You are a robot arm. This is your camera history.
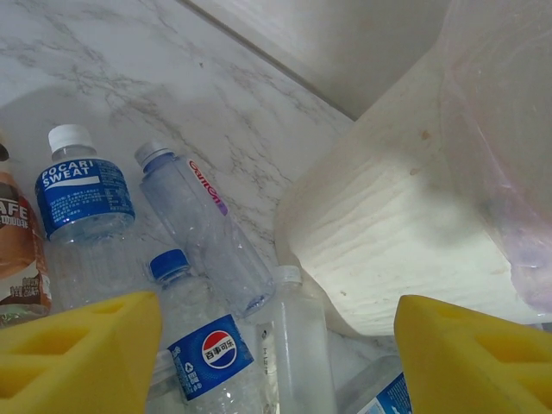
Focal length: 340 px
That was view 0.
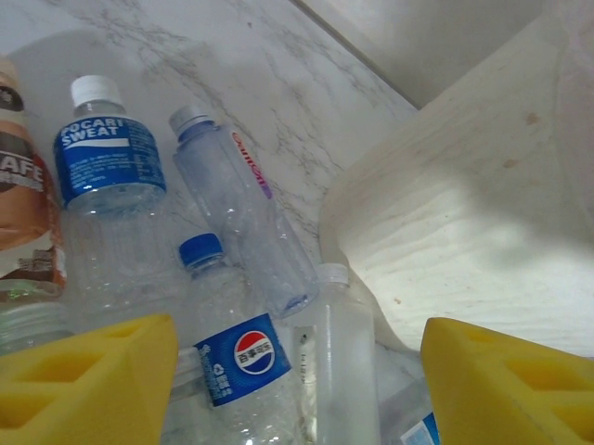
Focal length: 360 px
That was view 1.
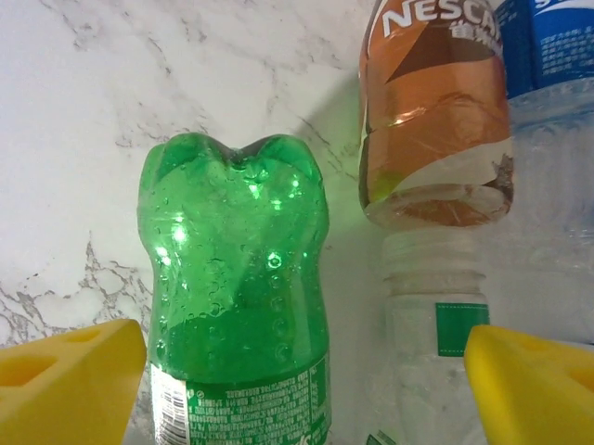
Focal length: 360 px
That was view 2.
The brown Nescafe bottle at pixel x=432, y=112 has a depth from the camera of 12.0 cm.
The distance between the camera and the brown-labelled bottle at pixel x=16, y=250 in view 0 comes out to 21.1 cm.
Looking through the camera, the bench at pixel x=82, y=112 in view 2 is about 15.7 cm away.
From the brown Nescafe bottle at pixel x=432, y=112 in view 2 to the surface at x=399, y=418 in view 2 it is 13.2 cm.
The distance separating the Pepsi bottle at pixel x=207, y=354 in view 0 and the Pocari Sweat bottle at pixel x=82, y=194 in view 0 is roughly 14.7 cm.
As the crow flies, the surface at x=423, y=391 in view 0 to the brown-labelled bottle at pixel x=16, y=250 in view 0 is 23.8 cm.
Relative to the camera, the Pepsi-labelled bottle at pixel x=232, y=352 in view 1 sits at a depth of 22.8 cm.
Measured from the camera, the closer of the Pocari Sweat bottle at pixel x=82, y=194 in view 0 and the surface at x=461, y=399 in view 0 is the surface at x=461, y=399 in view 0.
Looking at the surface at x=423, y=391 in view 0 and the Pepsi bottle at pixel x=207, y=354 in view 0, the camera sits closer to the surface at x=423, y=391 in view 0.
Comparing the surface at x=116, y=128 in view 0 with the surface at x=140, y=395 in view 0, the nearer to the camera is the surface at x=140, y=395 in view 0.
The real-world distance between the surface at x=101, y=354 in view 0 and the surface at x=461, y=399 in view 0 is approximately 7.0 cm.
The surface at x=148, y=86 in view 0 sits 38.9 cm from the camera.
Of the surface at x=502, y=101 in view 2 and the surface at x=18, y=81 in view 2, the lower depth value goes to the surface at x=502, y=101 in view 2.
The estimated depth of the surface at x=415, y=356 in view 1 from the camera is 38.6 cm.
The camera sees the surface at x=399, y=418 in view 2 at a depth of 16.2 cm.
